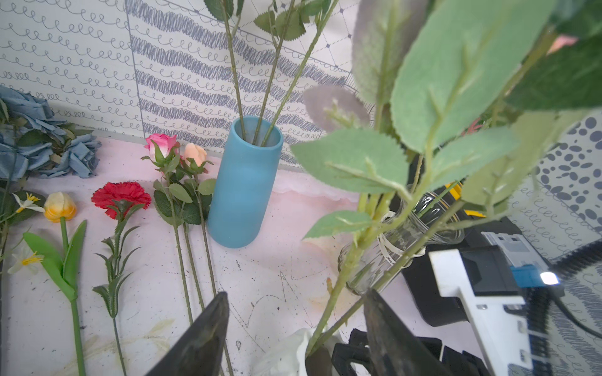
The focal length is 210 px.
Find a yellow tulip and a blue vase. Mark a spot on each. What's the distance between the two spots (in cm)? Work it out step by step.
Yellow tulip: pixel (59, 206), depth ~ 30.7 cm
Blue vase: pixel (249, 162), depth ~ 26.6 cm
Gap across the image ~ 29.2 cm
Depth gap = 30.7 - 26.6 = 4.1 cm
Total distance = sqrt(gap across the image**2 + depth gap**2) = sqrt(29.2**2 + 4.1**2) = 29.5 cm
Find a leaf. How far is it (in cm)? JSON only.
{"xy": [473, 42], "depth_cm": 5.1}
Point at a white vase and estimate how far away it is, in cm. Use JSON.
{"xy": [283, 361], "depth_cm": 17.9}
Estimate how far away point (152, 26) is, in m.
0.362
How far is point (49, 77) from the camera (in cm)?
39.1
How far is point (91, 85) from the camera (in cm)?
40.9
